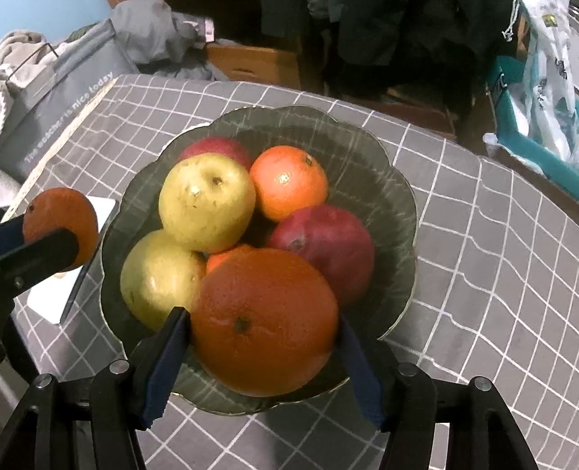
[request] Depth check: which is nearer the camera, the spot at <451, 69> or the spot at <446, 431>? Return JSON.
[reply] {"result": "spot at <446, 431>"}
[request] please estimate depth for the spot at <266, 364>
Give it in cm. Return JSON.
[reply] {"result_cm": 9.4}
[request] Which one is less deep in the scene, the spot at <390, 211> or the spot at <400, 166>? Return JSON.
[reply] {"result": "spot at <390, 211>"}
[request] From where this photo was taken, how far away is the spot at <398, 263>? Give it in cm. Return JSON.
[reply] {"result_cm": 16.9}
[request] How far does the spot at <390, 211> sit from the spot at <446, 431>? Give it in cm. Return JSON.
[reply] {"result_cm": 16.6}
